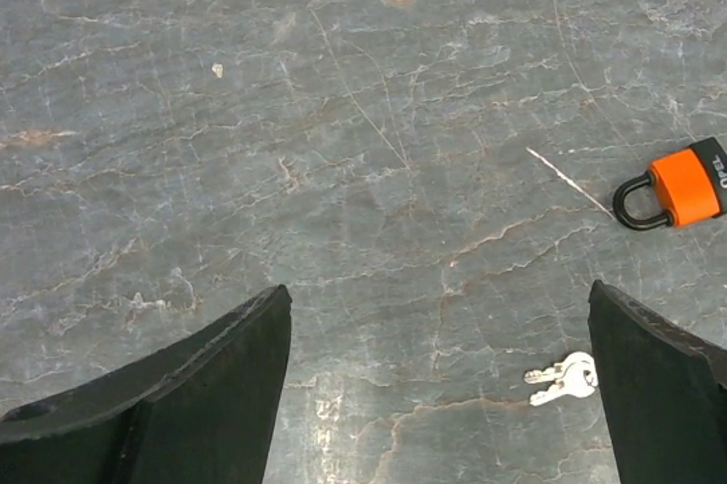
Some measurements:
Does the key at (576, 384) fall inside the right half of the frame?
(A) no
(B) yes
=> B
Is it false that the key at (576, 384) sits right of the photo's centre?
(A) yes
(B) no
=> B
